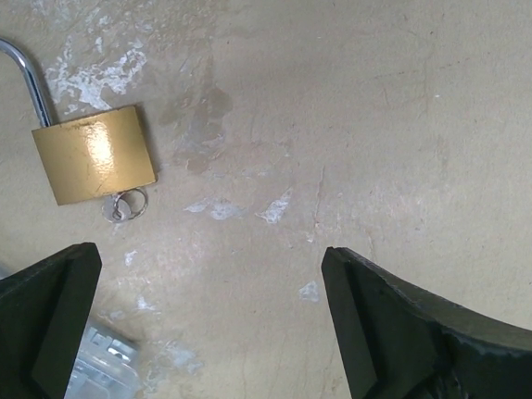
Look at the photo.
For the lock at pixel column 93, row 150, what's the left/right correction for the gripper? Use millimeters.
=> 78 millimeters left
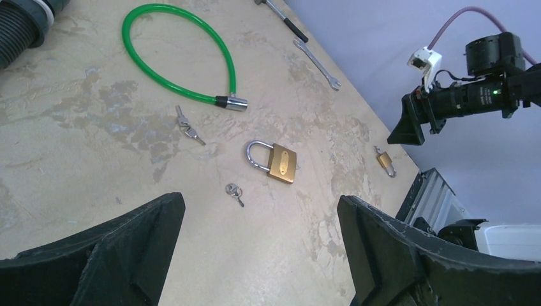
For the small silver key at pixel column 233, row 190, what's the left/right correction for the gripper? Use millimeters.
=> 59 millimeters left
